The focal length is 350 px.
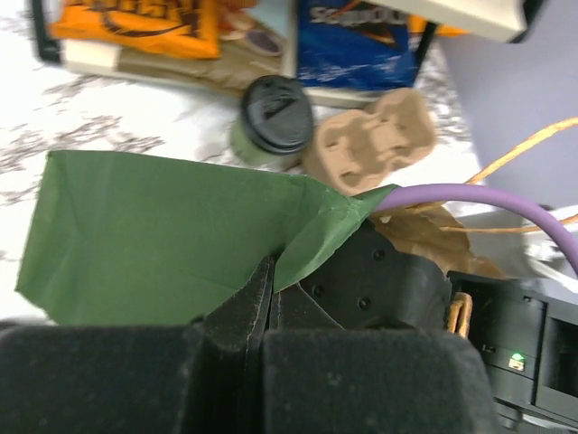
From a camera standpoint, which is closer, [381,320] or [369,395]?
[369,395]

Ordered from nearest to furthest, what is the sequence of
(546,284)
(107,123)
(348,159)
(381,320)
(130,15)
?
(381,320), (130,15), (107,123), (348,159), (546,284)

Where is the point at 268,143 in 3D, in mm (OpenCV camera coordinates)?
(-24, -82, 373)

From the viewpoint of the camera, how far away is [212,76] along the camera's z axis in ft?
1.38

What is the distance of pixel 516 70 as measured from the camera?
613 mm

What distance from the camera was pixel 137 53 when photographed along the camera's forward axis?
1.314 feet

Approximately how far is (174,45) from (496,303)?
1.298 ft

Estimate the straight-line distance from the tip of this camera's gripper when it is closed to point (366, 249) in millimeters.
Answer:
63

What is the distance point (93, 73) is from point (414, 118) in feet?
1.43

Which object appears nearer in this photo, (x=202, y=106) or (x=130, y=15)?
(x=130, y=15)

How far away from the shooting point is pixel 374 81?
1.658 feet

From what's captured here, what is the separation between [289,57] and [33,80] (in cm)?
31.3

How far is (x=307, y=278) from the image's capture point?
0.656 ft

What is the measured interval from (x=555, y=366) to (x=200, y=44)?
0.43 meters

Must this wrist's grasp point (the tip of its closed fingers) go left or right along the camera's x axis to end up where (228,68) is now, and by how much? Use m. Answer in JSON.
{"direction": "left", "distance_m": 0.070}

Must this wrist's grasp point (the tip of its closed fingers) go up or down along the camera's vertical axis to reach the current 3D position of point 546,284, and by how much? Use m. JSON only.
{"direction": "down", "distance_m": 0.098}

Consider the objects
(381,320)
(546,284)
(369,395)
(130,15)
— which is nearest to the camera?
(369,395)

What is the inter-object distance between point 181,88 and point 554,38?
1.898 feet

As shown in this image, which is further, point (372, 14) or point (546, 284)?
point (546, 284)

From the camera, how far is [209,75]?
0.42 m

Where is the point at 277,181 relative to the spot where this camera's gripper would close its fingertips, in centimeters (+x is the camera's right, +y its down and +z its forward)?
(0.0, -3.7, 1.3)

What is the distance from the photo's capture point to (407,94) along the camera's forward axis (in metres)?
0.51

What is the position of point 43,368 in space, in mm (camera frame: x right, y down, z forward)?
(-22, 13, 32)

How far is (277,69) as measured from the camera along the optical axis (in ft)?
1.47

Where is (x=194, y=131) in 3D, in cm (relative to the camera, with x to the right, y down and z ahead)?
(-12.5, -11.6, 45.6)

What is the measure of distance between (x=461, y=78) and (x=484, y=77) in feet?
0.15

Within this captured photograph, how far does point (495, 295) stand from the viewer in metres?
0.22
